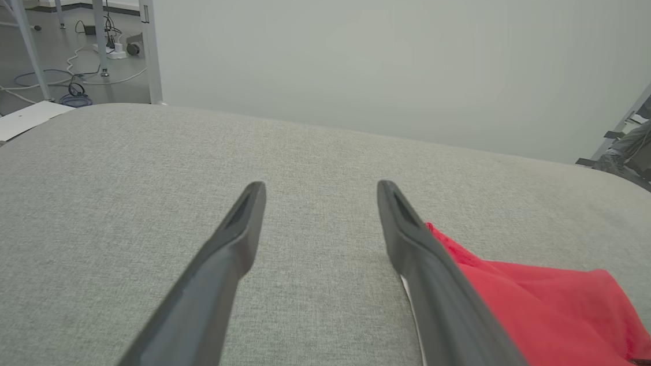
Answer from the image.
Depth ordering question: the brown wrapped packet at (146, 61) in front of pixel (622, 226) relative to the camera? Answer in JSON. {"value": null}
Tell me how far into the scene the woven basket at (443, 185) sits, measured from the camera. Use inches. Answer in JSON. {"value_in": null}
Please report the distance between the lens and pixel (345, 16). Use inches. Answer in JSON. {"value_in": 22.3}
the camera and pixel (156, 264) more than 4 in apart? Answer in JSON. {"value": true}
